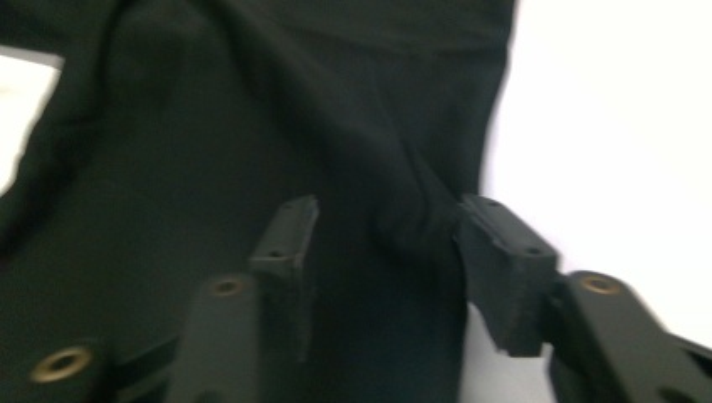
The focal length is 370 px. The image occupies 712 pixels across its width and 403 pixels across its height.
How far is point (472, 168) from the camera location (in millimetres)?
125

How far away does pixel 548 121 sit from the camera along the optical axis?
0.146 metres

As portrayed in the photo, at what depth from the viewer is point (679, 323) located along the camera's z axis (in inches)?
4.32

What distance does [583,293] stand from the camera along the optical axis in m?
0.064

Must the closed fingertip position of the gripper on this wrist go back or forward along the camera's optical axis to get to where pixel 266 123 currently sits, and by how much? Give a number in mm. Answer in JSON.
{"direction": "forward", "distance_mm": 41}

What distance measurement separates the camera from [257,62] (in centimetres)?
16.3

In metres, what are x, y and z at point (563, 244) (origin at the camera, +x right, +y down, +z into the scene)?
(0.071, 0.015, 0.124)

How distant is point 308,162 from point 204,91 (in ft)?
0.208

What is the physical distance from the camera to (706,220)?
12.3 cm

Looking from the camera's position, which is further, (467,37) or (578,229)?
(467,37)

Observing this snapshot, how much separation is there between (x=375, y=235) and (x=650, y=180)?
104 mm

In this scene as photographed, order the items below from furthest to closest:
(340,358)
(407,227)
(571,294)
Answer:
(407,227)
(340,358)
(571,294)

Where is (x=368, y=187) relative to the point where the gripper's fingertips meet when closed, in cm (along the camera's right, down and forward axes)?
(-0.4, -1.1, 1.5)

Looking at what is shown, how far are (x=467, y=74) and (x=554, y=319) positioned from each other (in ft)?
0.396

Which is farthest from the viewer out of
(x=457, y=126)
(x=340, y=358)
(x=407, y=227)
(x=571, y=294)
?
(x=457, y=126)

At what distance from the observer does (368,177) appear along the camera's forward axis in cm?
12.8

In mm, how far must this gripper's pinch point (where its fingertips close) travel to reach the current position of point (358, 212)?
13

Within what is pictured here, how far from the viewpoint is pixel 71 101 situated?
6.08 inches

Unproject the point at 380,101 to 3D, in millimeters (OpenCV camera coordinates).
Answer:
(11, -43, 156)

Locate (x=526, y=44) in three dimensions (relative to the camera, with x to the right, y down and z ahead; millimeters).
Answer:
(78, -71, 165)

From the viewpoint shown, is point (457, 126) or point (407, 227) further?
point (457, 126)

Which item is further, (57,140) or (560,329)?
(57,140)

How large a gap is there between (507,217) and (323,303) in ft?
0.180

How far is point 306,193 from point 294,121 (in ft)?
0.119

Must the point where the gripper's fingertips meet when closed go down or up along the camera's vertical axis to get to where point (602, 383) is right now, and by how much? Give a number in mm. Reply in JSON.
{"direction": "down", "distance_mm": 20}

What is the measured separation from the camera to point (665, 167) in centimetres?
13.3

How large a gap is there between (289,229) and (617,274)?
107 mm
